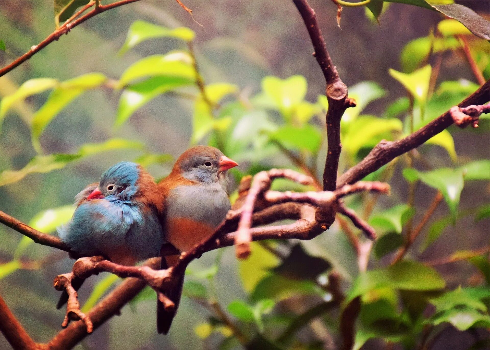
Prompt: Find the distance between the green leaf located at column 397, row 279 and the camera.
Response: 16.8 inches

